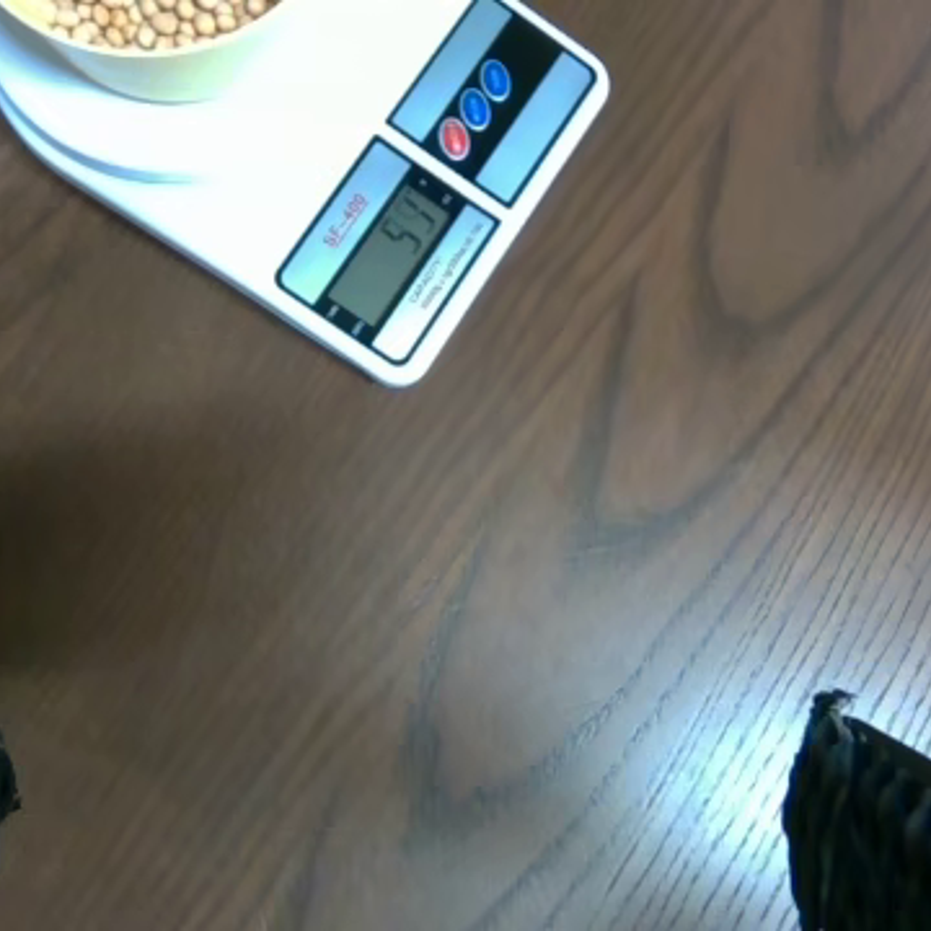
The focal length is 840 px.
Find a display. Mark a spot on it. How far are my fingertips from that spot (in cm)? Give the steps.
Where the fingertips would meet: pixel (396, 764), depth ≈ 9.5 cm
Display: pixel (412, 223), depth ≈ 30.3 cm
Forward = object depth - fingertip depth = 30.3 - 9.5 = 20.8 cm
Right of the fingertips ≈ 0.4 cm
Down from the fingertips ≈ -12.2 cm
Distance = sqrt(forward^2 + right^2 + down^2) = sqrt(20.8^2 + 0.4^2 + (-12.2)^2) = 24.1 cm
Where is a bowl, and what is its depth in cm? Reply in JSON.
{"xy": [166, 76], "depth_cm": 25.2}
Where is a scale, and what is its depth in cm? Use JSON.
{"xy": [342, 184], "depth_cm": 30.1}
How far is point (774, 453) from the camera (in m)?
0.315
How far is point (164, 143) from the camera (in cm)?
28.5
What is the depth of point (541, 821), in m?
0.288
